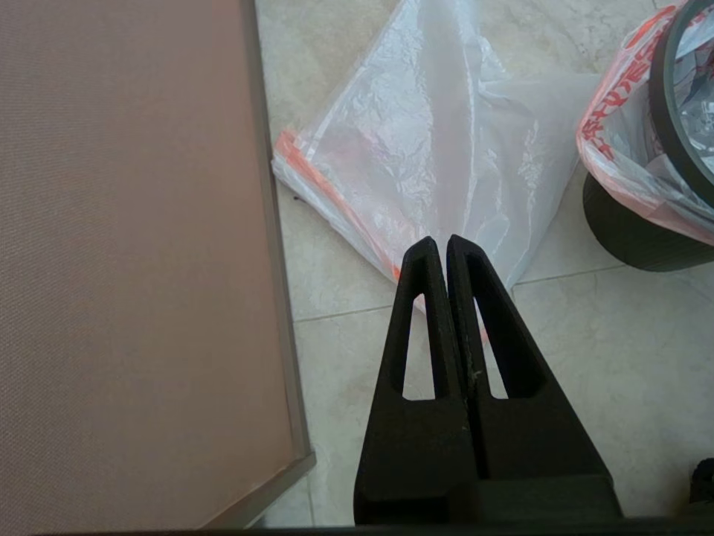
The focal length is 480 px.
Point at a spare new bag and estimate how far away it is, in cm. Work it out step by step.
Location: (433, 150)
Endpoints: (345, 88), (556, 213)
Span in pixels = sqrt((556 - 345)^2 + (213 - 88)^2) = 245 px
Physical span ≈ 33.8 cm
Distance from the camera = focal length * physical span / span in pixels = 480 * 33.8 / 245 = 66.2 cm
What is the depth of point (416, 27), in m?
0.640
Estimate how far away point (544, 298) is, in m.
0.648
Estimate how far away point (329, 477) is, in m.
0.620
